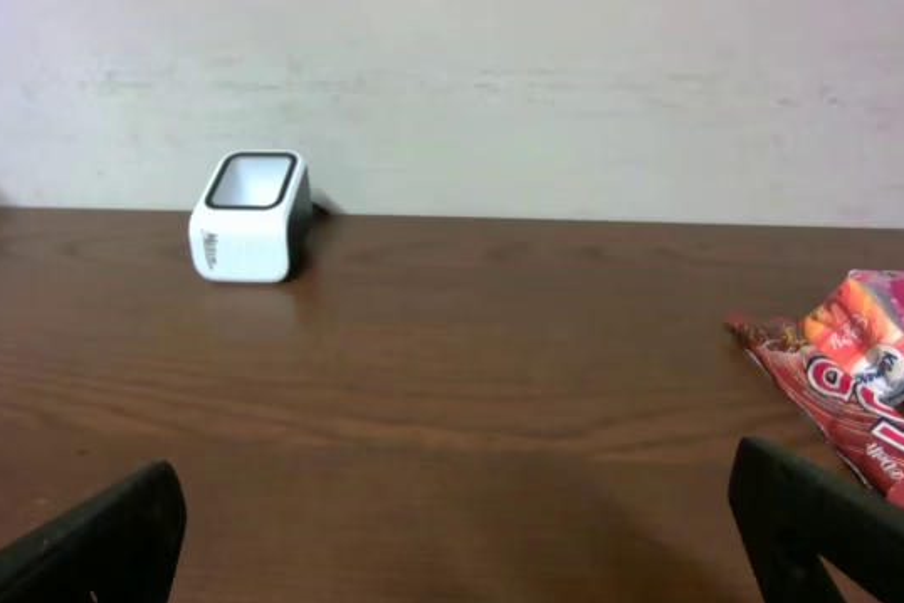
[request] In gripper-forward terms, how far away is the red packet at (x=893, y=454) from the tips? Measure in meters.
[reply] 0.157 m along the approach axis.
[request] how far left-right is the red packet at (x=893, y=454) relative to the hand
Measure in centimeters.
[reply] Best guess: 23.8 cm right.
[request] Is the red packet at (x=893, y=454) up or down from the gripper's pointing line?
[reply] Move the gripper down.
